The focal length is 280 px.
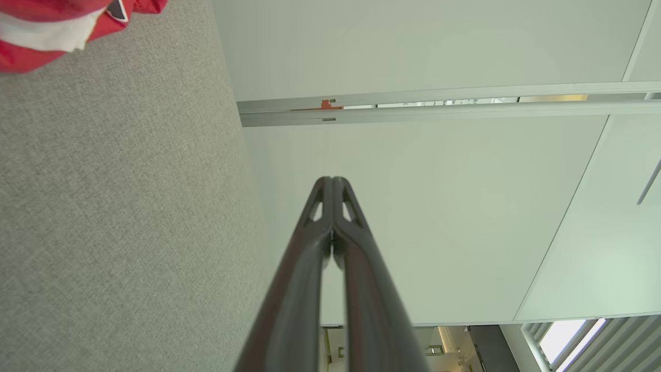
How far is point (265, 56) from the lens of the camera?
0.64 m

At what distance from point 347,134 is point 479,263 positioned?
26.71 inches

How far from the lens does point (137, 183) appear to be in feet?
0.63

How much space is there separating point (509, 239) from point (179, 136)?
1028mm

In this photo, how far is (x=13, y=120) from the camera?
11.4 centimetres

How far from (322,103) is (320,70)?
0.08 m

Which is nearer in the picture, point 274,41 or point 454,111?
point 274,41

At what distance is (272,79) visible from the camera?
66.7 centimetres

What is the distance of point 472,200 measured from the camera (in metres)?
0.85

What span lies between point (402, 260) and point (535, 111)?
60.6 centimetres

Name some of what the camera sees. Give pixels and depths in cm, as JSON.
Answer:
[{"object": "garment", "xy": [27, 9], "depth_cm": 8.5}]

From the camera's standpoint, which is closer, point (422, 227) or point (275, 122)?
point (275, 122)

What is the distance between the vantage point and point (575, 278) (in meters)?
1.02

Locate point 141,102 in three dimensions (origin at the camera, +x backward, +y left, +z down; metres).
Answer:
(-0.194, 0.139, -0.061)

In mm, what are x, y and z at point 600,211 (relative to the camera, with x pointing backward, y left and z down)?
(-862, -846, 82)

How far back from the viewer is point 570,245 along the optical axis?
93.5 cm

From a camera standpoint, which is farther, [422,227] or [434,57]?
[422,227]

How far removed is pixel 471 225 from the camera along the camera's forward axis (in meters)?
0.90
